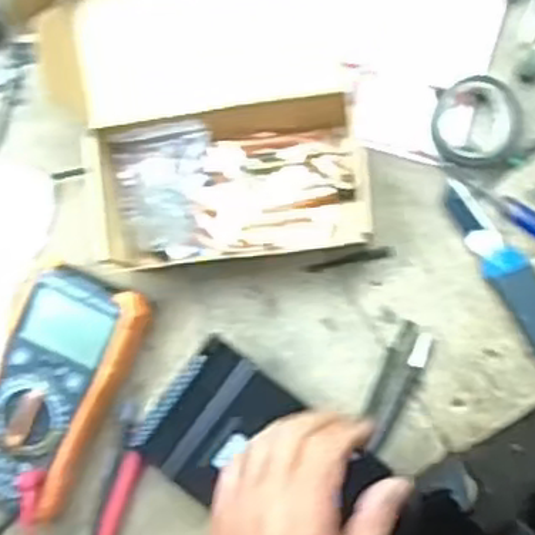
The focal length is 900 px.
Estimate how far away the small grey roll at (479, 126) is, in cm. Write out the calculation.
Edges: (478, 74), (478, 170)
True size ≈ 6.7 cm
Size in pixels = 170 - 74 = 96 px
Depth = focal length · true size / size in pixels = 900 · 6.7 / 96 = 62.8 cm
